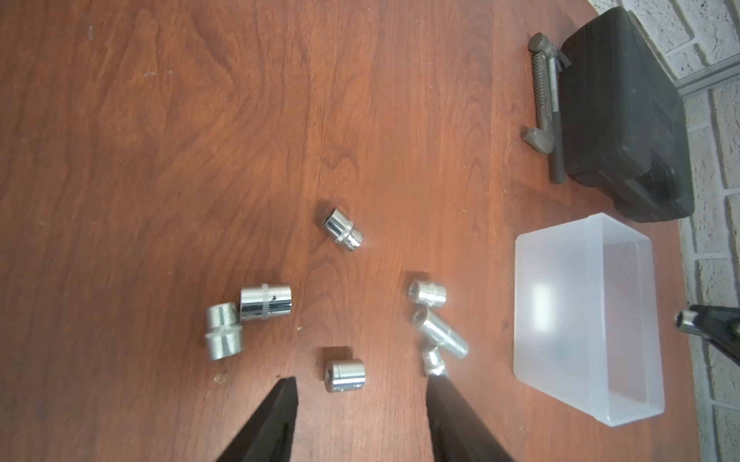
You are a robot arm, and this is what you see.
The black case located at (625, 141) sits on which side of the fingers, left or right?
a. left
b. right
b.
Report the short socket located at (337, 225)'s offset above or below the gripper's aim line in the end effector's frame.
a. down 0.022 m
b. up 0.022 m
b.
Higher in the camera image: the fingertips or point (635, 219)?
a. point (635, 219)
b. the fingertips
a.
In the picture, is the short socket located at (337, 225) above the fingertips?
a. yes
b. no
a.
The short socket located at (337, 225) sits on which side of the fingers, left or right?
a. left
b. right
a.
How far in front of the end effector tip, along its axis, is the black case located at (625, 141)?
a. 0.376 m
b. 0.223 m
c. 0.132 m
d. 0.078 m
b.
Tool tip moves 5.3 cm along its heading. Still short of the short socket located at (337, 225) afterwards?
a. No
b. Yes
b.
